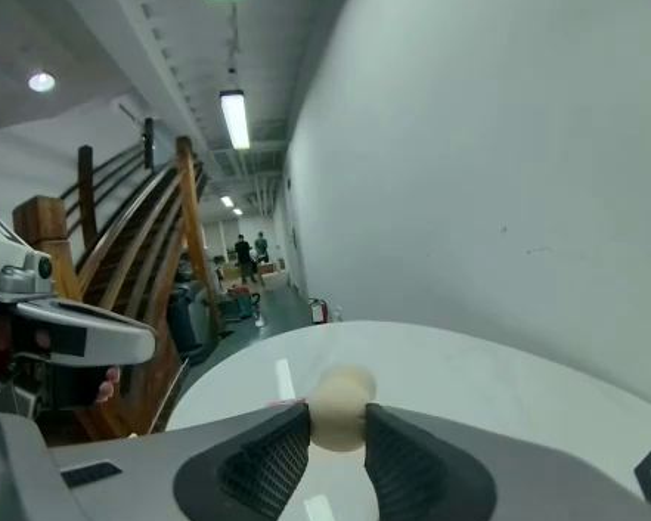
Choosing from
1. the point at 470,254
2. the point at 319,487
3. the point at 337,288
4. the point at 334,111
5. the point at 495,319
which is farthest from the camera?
the point at 337,288

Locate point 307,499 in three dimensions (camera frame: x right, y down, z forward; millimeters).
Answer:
(-21, 227, 142)

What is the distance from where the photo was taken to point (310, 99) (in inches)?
65.73

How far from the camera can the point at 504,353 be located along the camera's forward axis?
32.0 cm

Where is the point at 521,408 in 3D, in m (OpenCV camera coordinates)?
(0.260, 0.185, 0.192)

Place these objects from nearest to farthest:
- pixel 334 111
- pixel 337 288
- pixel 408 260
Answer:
pixel 408 260
pixel 334 111
pixel 337 288

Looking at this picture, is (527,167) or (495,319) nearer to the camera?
(527,167)

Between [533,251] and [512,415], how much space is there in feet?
0.963

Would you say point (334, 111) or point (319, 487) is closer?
point (319, 487)

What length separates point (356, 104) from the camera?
94.3 cm

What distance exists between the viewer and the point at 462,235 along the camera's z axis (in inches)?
19.42

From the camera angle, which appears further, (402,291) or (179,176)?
(179,176)

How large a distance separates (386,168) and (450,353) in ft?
2.215

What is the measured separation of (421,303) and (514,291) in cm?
33.1

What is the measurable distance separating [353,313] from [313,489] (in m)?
1.213

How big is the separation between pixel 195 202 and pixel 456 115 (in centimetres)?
282.2

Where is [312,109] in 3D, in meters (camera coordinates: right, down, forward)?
(-0.115, -1.206, 1.663)

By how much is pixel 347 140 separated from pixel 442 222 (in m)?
0.771

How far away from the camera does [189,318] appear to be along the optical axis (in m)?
1.860

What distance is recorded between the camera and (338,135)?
1.202 m

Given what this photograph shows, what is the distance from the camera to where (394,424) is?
7.6 centimetres

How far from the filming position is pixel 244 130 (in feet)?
7.820

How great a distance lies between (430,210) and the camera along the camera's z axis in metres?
0.598
